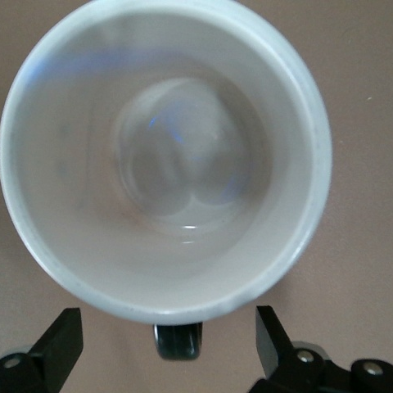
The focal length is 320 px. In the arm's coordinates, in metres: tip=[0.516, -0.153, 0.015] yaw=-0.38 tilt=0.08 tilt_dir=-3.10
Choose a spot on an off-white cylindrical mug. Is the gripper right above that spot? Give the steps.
Off-white cylindrical mug: pixel (163, 156)
Going straight down, the gripper lands at: (169, 313)
Error right in the picture ~ -0.004 m
Error up in the picture ~ 0.080 m
Picture right, in the arm's axes = (cos(yaw), sin(yaw)) = (cos(-0.38), sin(-0.38)) = (0.929, -0.371)
Picture up, in the arm's axes = (-sin(yaw), cos(yaw)) = (0.371, 0.929)
Move = error right * picture right + error up * picture up = -0.004 * (0.929, -0.371) + 0.080 * (0.371, 0.929) = (0.026, 0.076) m
New position = tip + move = (0.516, -0.153) + (0.026, 0.076) = (0.542, -0.077) m
Distance to move = sqrt(0.026**2 + 0.076**2) = 0.080 m
Lined up (within 0.02 m)? 0.080 >= 0.02, so no
